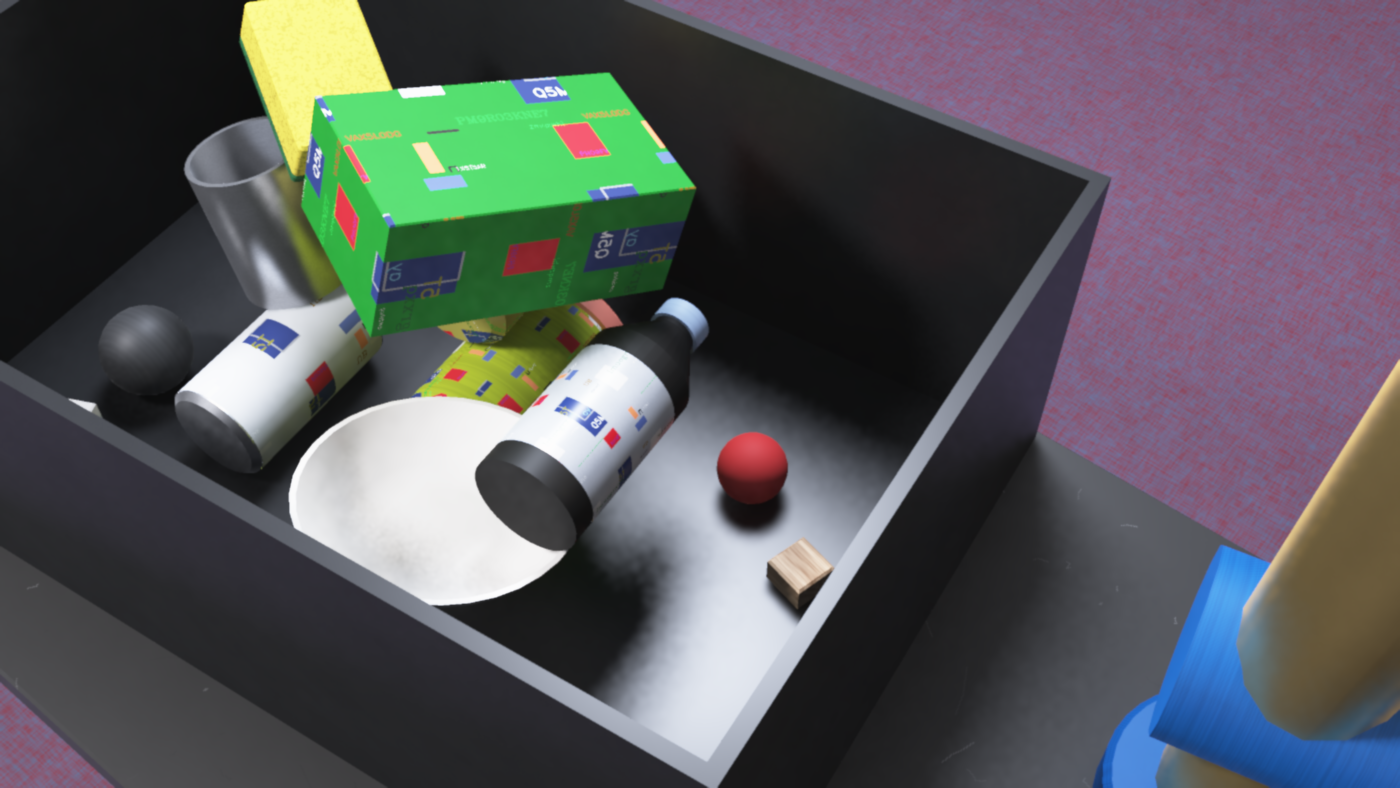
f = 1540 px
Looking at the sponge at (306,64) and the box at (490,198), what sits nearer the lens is the box.
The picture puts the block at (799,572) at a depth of 87.7 cm.
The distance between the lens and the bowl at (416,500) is 83.7 cm.
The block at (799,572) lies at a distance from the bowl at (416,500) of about 21.9 cm.
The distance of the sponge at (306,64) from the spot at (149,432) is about 25.9 cm.
